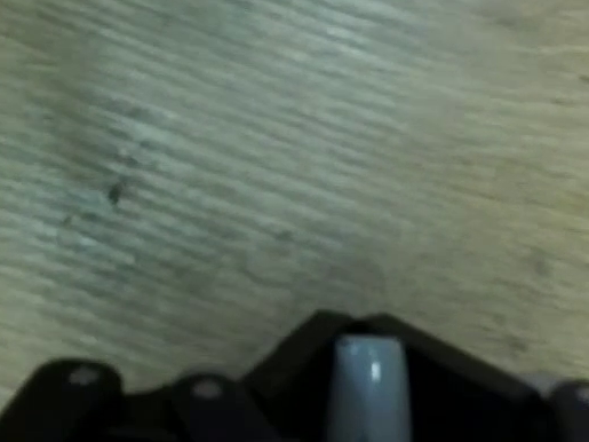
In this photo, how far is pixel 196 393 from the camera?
12.1cm

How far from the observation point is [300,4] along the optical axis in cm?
18.5

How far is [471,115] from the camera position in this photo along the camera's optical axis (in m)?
0.185

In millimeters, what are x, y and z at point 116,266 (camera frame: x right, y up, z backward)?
(-36, -9, -167)

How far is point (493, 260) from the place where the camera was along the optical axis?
0.586 feet

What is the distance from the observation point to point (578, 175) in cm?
18.5

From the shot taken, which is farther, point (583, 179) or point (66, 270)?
point (583, 179)

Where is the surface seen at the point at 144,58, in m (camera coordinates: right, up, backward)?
(-0.032, 0.034, -0.177)

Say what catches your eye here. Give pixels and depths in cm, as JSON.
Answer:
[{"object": "marker", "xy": [369, 433], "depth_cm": 13.6}]

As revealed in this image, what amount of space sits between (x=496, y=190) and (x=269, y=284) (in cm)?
5.1

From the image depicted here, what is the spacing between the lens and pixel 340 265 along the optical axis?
0.173m

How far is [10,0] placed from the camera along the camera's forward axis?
0.578 ft

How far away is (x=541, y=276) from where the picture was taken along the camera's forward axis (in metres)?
0.179

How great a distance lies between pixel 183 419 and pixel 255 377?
23 mm

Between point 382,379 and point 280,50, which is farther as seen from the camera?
point 280,50

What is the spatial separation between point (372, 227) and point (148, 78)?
0.056 metres

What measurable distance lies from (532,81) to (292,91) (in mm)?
51
